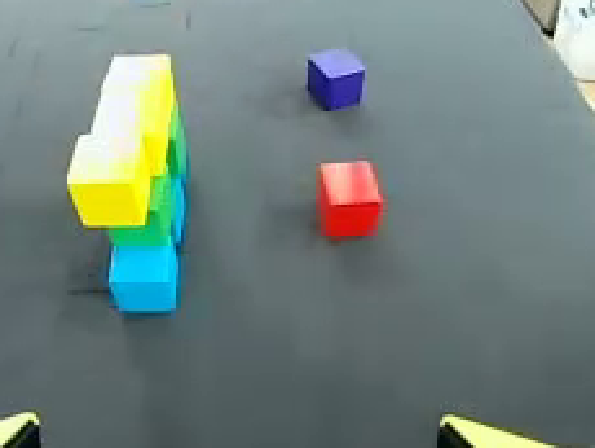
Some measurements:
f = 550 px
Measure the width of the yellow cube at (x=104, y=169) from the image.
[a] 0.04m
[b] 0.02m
a

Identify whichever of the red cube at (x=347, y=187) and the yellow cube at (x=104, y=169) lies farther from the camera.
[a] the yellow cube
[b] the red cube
b

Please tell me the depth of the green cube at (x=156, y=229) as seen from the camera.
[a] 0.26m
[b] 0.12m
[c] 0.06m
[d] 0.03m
a

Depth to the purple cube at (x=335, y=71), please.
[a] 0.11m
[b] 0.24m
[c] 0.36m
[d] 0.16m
c

